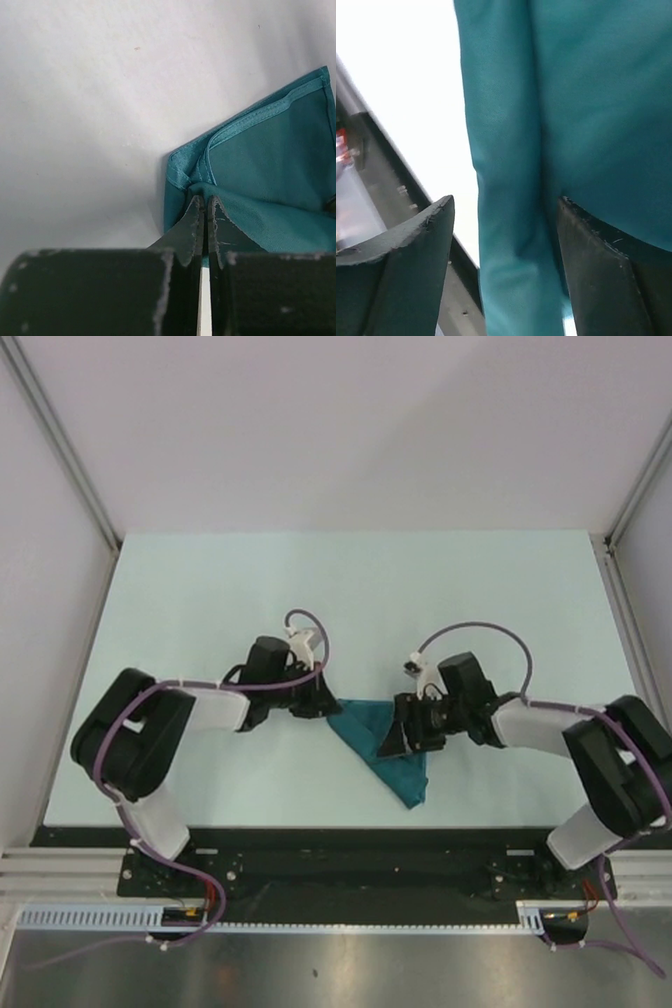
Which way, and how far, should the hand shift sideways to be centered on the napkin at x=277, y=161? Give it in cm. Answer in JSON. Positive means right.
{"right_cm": 5.5}
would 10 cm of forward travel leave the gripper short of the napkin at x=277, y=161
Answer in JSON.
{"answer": false}
